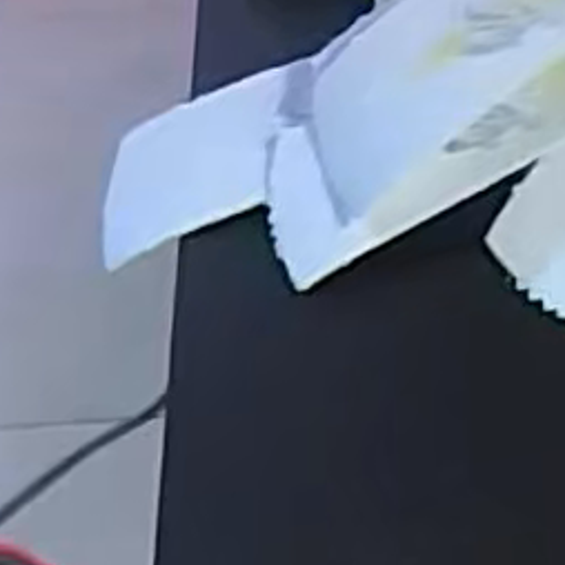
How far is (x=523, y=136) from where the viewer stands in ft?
0.93

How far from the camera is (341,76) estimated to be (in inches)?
11.88

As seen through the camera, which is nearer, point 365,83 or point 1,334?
point 365,83

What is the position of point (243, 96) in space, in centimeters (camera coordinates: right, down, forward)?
(-0.9, -4.2, 31.6)

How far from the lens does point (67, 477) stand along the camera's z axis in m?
1.24

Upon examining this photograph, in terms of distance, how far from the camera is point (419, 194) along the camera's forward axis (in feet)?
0.91

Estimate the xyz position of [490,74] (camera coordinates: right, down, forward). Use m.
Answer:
(0.042, -0.042, 0.279)

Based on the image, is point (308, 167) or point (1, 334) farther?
point (1, 334)

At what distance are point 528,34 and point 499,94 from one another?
13 mm

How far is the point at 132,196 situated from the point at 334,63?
0.05 m

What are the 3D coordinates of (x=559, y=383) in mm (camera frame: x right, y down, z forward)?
(58, 21, 294)

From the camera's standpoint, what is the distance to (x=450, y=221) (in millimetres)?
280

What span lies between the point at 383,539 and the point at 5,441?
0.97 meters

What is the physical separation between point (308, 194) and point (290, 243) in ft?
0.04

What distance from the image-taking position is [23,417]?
4.051ft

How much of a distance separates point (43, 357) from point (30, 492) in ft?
0.38

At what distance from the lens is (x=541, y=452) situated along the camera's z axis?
29.5 cm

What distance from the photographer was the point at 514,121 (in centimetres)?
28.2

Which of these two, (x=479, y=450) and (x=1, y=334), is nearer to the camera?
(x=479, y=450)

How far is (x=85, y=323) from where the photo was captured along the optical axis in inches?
49.92

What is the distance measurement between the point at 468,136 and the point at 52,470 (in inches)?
39.50
